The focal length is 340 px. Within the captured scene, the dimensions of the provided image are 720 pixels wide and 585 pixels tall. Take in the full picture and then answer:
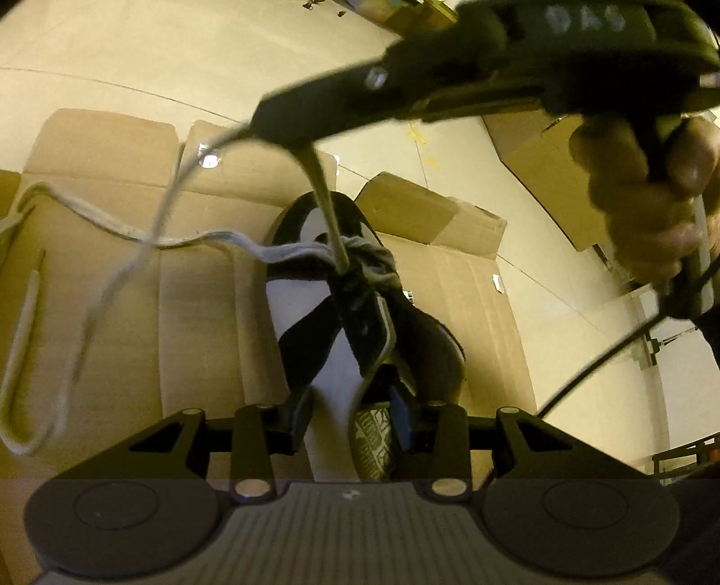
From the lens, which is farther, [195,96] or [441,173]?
[441,173]

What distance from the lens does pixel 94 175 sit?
0.174m

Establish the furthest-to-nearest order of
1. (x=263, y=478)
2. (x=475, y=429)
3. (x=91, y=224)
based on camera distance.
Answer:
(x=91, y=224), (x=475, y=429), (x=263, y=478)

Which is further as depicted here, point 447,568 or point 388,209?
point 388,209

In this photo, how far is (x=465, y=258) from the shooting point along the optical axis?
0.420 m

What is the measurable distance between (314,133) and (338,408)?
4.72 inches

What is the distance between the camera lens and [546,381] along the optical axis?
457 millimetres

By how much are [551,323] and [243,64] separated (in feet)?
2.213

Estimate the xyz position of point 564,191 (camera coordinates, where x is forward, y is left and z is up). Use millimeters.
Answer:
(841, -665, 372)

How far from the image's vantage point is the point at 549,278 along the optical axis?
2.162 ft

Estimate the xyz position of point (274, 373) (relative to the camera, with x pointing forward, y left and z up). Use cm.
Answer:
(21.3, 5.0, -4.1)

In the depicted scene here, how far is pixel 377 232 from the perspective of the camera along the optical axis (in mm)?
333

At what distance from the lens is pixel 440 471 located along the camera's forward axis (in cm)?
6.4

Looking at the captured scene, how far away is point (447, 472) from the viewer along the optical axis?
6.3 cm

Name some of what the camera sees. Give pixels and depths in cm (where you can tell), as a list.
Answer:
- glossy floor (135,50)
- white lace (331,225)
- black-and-white shoe (342,315): 16.5 cm

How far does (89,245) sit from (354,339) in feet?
0.584

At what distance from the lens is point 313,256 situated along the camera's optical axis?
18.1 cm

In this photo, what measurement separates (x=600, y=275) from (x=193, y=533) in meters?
1.832
